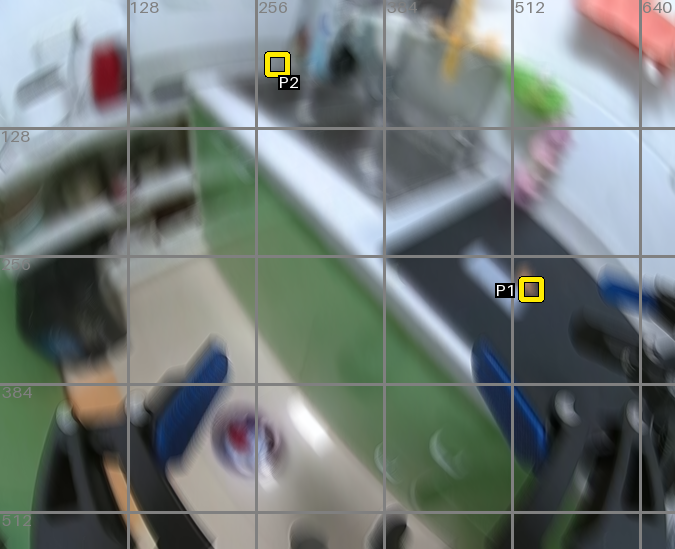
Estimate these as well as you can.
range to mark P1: 40.0 centimeters
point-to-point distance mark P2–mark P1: 104.9 centimeters
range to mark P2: 84.6 centimeters
